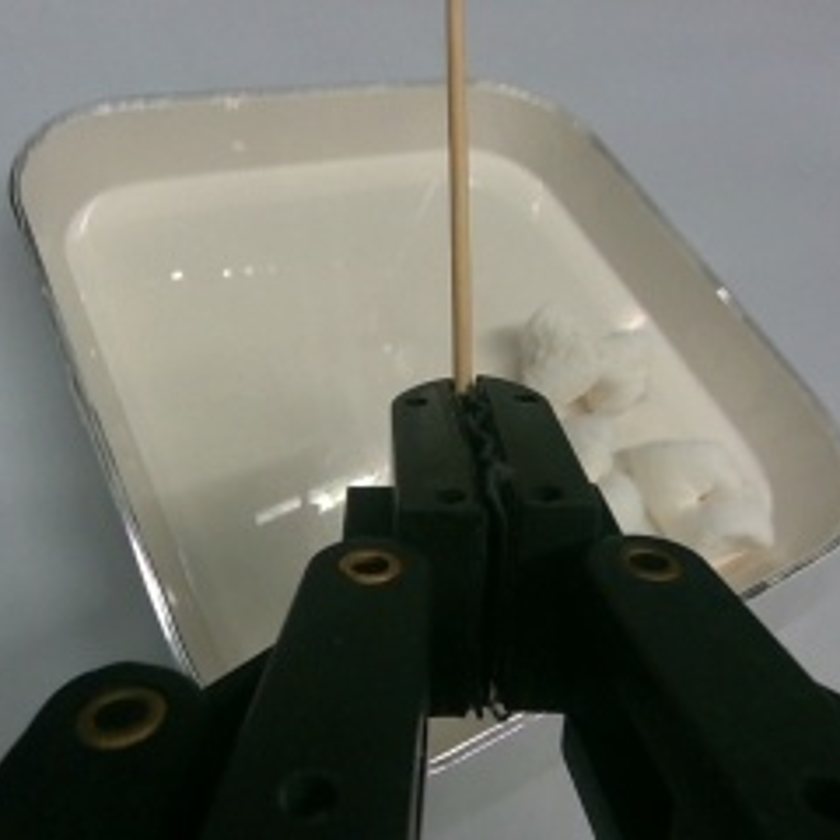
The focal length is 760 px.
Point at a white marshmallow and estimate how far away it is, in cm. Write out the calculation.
Position in the image: (558, 348)
Endpoints: (525, 325), (586, 387)
Size in the image = √((586 − 525)² + (387 − 325)²) = 87 px
Physical size ≈ 2.0 cm
Depth = focal length × physical size ÷ size in the image = 760 × 2.0 ÷ 87 = 17.5 cm
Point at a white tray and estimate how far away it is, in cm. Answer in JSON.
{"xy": [236, 218], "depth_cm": 18.4}
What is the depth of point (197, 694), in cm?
6.0
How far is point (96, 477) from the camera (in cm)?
14.1
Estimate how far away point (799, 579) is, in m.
0.171
